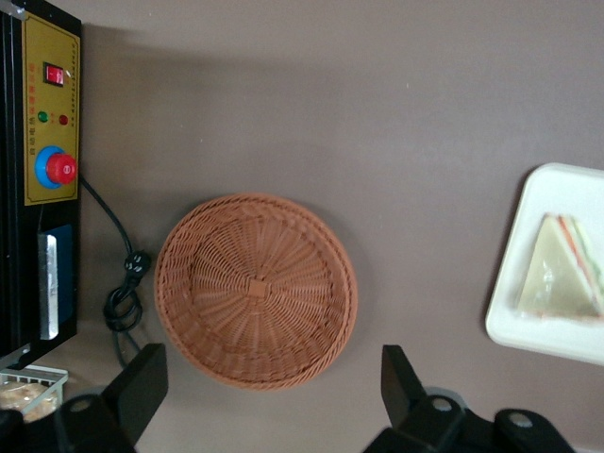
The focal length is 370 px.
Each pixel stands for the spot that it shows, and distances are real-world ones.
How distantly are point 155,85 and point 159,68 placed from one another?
0.080 ft

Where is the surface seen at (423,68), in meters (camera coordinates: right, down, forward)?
(0.159, -0.219, 0.489)

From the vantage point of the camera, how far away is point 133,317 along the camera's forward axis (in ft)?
1.970

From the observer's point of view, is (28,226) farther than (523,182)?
No

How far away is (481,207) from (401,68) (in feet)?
0.728

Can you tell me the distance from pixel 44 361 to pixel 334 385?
504mm

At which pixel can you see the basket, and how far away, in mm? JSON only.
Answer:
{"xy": [255, 288], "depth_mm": 552}

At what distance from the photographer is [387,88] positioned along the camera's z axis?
49.8 cm

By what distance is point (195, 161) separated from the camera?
0.543 m

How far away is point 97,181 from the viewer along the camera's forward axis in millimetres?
564

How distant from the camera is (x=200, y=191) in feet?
1.806

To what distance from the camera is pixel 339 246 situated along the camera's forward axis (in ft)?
1.593

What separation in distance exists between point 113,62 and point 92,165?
0.156 meters

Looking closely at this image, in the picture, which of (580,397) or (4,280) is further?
(580,397)

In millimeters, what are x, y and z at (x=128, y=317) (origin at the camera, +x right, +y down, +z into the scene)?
(-290, 142, 601)

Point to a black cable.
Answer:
[130, 282]

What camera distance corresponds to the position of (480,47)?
1.565ft

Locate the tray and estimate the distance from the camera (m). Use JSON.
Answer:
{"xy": [542, 330], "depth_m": 0.536}

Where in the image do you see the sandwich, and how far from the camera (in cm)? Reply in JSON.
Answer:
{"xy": [562, 274], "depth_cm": 51.8}

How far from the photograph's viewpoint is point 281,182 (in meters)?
0.536
